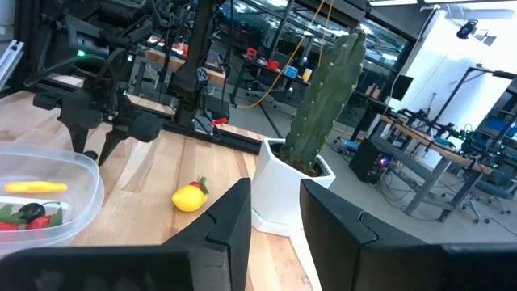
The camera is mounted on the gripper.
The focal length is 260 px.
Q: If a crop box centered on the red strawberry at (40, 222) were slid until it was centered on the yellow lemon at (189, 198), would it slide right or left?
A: right
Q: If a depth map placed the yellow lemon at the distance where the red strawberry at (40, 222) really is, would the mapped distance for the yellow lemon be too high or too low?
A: too low
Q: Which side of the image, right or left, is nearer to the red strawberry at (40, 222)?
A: left
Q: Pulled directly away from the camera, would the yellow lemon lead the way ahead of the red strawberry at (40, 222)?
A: yes
